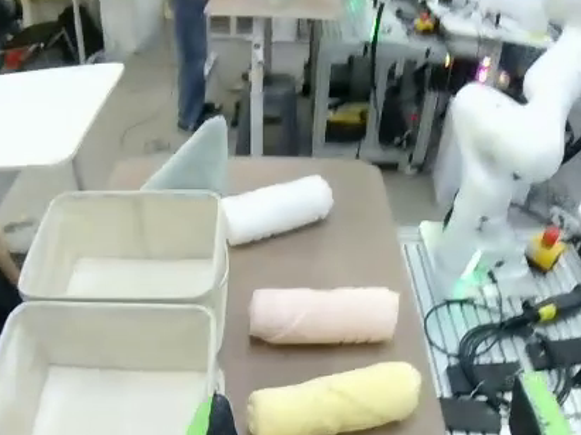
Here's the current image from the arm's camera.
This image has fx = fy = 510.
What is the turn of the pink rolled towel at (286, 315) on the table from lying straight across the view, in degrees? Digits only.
2
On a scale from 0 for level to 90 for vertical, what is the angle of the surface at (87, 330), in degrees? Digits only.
87
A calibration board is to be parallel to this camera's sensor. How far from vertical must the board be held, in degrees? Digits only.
40
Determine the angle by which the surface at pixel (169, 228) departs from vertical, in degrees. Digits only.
2
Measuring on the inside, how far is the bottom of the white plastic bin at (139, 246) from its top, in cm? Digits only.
13.8
